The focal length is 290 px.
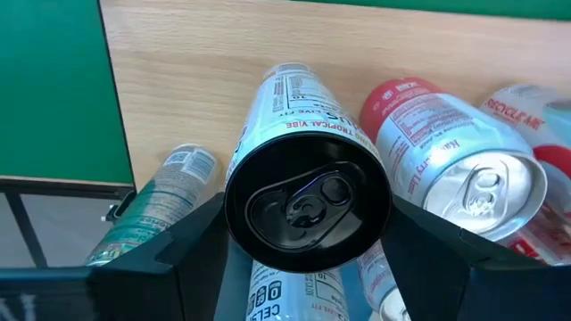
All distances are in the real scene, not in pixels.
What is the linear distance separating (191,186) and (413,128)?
15.2cm

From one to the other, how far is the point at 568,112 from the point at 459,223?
0.356ft

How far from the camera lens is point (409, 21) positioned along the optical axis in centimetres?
21.4

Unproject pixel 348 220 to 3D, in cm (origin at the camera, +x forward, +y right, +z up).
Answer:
(9.7, 2.1, -2.0)

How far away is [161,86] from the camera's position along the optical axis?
0.237m

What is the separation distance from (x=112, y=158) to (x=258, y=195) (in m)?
0.293

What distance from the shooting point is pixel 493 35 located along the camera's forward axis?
21.7 centimetres

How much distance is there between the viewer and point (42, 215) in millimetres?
364

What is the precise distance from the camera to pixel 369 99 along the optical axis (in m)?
0.226

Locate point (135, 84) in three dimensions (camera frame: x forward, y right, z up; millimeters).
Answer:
(236, -123, 63)

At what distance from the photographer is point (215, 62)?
0.228m

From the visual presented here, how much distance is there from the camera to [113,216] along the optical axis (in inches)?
11.97

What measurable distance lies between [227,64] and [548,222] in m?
0.242

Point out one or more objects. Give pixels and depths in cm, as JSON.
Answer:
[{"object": "teal can", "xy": [169, 196], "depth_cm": 19.2}, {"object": "silver-topped can", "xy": [482, 193], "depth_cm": 13.2}, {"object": "red-labelled can", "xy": [415, 120], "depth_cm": 15.8}]

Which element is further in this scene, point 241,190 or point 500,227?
point 500,227

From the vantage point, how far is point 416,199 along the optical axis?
0.454ft

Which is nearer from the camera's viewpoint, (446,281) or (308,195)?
(446,281)

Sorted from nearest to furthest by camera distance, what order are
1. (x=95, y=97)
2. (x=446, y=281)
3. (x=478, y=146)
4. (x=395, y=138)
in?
1. (x=446, y=281)
2. (x=478, y=146)
3. (x=395, y=138)
4. (x=95, y=97)
